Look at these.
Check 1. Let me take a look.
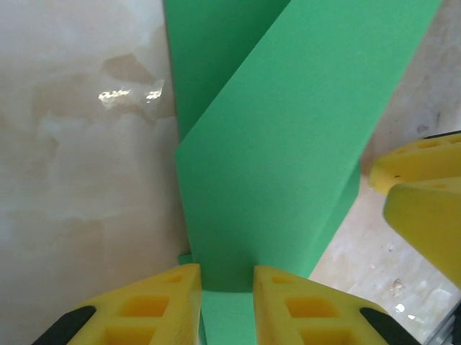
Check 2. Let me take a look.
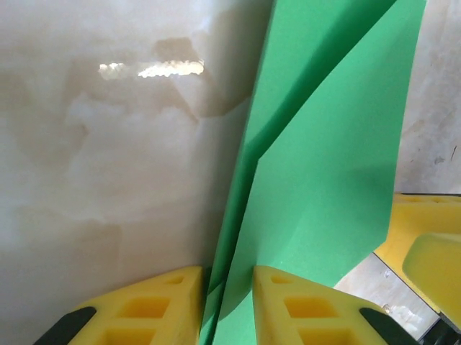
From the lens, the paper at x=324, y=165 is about 10 centimetres away.
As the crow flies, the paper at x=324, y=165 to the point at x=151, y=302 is 7 centimetres.
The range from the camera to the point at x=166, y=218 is 8 centimetres.
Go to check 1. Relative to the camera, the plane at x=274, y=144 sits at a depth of 9 centimetres.
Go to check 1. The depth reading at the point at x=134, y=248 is 9 centimetres.
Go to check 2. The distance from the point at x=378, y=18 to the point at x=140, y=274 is 11 centimetres.
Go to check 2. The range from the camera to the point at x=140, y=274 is 8 centimetres.
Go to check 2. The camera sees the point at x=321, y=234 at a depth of 11 centimetres.
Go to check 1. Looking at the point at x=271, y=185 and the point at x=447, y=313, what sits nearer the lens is the point at x=271, y=185.
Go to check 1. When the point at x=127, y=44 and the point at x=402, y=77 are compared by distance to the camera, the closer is the point at x=127, y=44.
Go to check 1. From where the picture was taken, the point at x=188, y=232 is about 9 centimetres away.
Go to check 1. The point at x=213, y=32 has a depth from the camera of 9 centimetres.
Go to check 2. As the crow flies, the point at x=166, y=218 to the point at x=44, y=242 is 3 centimetres.
